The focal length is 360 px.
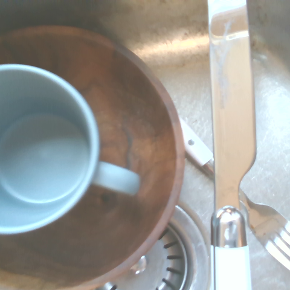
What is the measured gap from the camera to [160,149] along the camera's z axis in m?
0.269

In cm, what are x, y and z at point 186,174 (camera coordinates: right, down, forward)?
(3.3, 2.4, 29.1)

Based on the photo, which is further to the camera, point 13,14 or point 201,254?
point 201,254

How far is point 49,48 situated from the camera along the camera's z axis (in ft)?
0.845

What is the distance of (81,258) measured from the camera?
265mm

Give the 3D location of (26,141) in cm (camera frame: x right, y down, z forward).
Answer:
(-8.9, -0.3, 27.8)

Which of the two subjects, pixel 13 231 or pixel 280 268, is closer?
pixel 13 231

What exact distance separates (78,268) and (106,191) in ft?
0.193

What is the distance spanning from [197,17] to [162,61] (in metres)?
0.044

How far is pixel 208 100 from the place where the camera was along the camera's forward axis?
29.9 centimetres

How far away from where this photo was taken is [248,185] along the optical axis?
11.39 inches

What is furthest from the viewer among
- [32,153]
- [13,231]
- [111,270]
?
[32,153]

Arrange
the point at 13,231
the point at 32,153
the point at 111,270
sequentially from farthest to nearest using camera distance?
the point at 32,153, the point at 111,270, the point at 13,231

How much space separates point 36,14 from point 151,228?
158 mm

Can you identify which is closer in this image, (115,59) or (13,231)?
(13,231)

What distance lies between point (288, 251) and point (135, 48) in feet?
0.652

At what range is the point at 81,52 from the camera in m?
0.264

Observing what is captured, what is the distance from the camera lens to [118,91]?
279mm

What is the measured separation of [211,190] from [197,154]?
0.030 m

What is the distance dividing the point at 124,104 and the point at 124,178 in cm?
8.9

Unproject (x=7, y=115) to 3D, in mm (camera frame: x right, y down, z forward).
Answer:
(-96, -21, 260)

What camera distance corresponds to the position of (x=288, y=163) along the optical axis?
29.3cm

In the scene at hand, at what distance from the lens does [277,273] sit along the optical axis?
0.917ft
